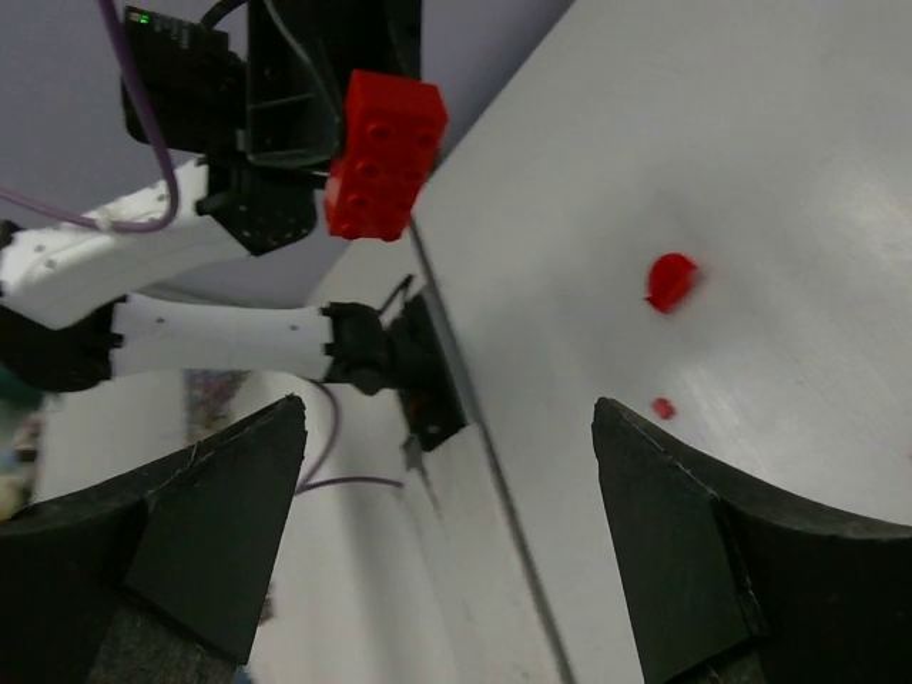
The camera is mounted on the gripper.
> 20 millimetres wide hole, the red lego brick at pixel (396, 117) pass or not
No.
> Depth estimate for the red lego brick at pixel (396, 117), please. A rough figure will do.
191 millimetres.
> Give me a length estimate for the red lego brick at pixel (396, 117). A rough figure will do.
63 millimetres.
